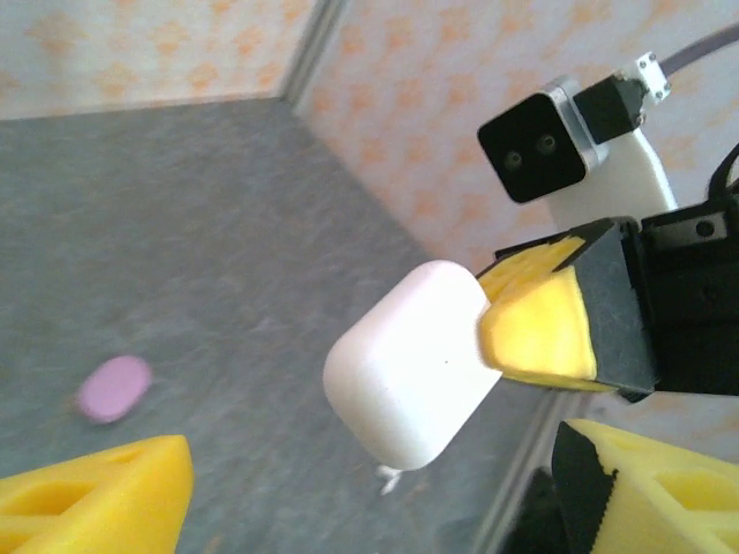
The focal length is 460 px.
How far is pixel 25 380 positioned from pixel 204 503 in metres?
0.183

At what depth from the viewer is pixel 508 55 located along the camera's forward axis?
65.4 centimetres

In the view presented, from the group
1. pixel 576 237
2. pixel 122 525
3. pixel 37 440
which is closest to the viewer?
pixel 122 525

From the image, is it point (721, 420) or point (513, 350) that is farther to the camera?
point (721, 420)

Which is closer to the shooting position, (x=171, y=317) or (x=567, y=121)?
(x=567, y=121)

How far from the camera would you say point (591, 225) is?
0.565 ft

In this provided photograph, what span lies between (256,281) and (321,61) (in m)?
0.482

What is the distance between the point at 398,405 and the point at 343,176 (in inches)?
28.05

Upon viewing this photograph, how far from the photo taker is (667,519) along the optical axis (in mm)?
58

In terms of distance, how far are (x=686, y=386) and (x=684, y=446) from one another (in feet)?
2.344

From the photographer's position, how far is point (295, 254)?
62.5 centimetres

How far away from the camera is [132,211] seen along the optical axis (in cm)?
53.2

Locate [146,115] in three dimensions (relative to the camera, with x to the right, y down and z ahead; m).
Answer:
(-0.310, -0.231, 0.641)

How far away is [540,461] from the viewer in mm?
621

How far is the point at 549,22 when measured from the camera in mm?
610

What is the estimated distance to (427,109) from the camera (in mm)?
750

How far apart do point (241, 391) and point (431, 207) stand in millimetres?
490

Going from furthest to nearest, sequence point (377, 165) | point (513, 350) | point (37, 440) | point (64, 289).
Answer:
point (377, 165) > point (64, 289) > point (37, 440) > point (513, 350)

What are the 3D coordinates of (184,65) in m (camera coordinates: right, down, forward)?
(-0.264, -0.313, 0.663)

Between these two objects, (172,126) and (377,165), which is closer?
(172,126)

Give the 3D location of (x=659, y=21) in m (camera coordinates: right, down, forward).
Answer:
(0.360, -0.312, 0.547)

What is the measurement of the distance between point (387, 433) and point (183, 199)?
53.9 centimetres

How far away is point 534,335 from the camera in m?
0.136
